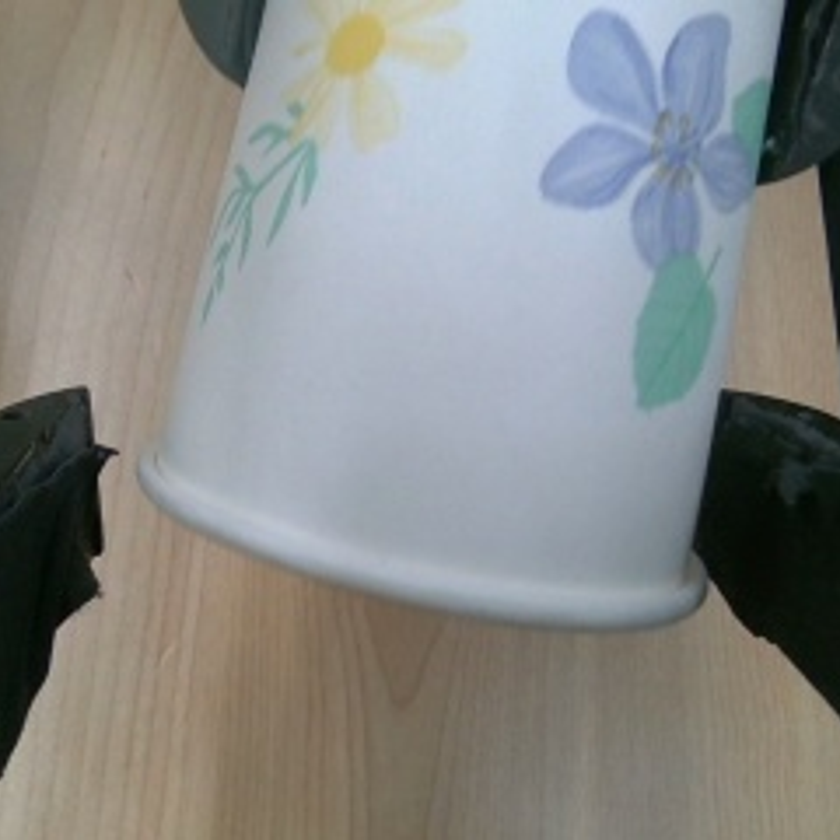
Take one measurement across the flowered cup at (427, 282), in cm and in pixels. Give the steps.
Actual span ~ 5.1 cm
Endpoints: (208, 253), (728, 322)
Span in pixels = sqrt((728 - 208)**2 + (322 - 253)**2) = 525 px
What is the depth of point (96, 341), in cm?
20.0
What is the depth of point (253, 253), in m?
0.071
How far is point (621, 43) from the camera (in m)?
0.063
